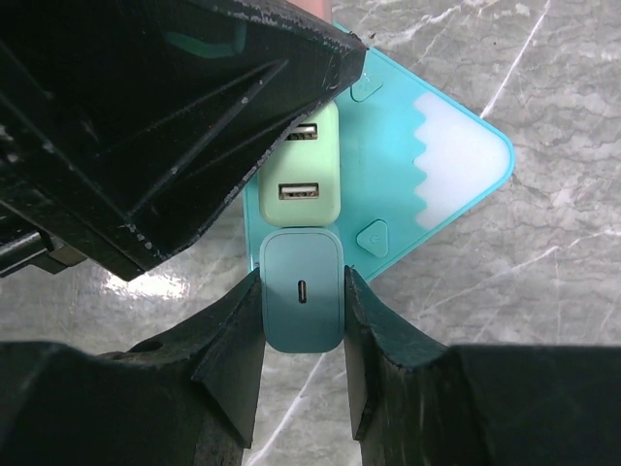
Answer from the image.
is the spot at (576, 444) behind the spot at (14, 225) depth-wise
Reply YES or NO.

NO.

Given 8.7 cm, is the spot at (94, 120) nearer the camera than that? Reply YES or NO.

YES.

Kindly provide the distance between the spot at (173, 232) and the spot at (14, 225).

It's about 3.0 cm.

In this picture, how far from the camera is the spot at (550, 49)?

Looks like 20.9 cm.

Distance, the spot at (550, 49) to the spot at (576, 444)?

Estimated: 24.1 cm.

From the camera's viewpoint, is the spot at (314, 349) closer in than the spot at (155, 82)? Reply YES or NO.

NO.

